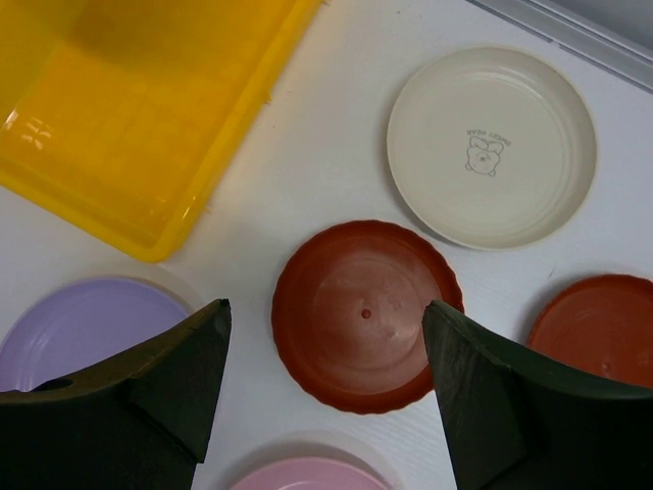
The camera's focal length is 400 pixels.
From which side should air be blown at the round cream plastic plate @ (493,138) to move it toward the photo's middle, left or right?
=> Right
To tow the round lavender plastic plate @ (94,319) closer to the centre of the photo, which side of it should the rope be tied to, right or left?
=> Right
